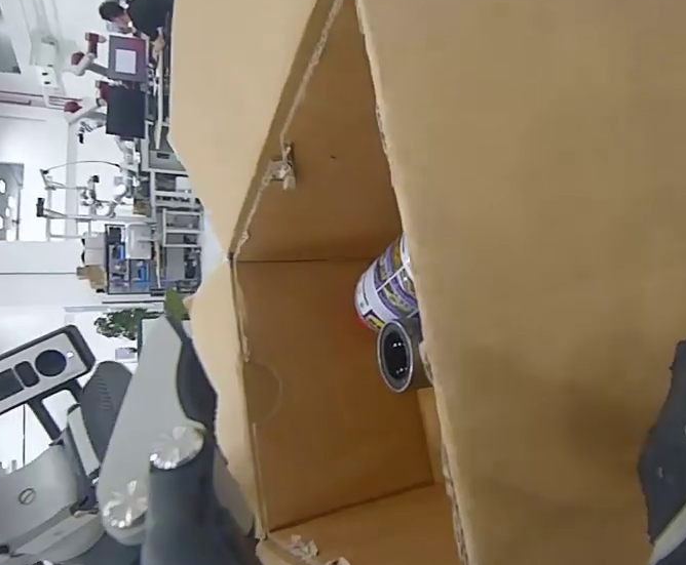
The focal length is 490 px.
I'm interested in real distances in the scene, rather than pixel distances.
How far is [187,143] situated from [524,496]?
1.269ft

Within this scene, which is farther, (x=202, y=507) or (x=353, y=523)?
(x=353, y=523)

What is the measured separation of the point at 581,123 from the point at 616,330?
2.60 inches

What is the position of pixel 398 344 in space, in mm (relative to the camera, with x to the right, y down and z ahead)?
(38, 44, 350)

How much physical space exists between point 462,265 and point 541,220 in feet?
0.091

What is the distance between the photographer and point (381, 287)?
367mm

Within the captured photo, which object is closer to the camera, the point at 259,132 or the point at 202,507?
the point at 202,507

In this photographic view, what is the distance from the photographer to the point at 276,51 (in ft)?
0.791

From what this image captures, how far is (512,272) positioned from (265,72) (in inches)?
7.10

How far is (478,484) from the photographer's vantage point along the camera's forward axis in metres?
0.136

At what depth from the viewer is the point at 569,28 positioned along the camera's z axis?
149mm

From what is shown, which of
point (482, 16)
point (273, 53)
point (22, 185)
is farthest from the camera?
point (22, 185)

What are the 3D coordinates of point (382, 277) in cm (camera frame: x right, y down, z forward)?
(2.7, -0.4, 36.2)

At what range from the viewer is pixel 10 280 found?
19.873 feet

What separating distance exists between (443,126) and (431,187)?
2.0 cm

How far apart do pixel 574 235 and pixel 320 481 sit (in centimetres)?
33.1

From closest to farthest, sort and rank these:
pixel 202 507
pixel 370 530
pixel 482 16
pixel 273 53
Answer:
pixel 202 507 < pixel 482 16 < pixel 273 53 < pixel 370 530

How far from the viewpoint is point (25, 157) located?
628.1cm

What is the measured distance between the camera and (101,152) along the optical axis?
242.61 inches

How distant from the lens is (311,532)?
0.350 m

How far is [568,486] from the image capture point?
0.132m

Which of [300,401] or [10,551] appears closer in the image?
[10,551]

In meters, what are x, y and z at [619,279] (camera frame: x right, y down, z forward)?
(0.081, -0.001, 0.134)
